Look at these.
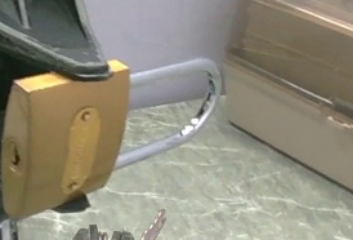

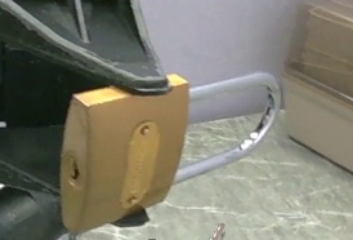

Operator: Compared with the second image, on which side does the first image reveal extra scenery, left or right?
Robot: Right.
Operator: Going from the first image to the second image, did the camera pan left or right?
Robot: Left.
